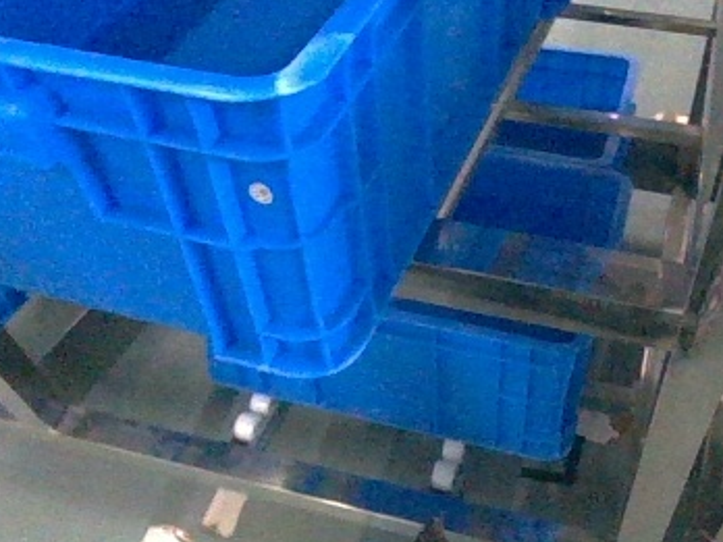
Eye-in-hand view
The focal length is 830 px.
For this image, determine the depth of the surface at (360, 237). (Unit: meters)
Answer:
0.394 meters
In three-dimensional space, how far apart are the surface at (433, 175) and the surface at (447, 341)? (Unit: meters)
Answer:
0.321 meters
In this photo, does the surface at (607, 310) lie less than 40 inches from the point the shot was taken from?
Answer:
yes
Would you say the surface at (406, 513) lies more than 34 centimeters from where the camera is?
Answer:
yes
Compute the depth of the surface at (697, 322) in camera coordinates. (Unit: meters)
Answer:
0.455 meters
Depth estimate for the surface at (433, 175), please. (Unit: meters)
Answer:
0.482 meters
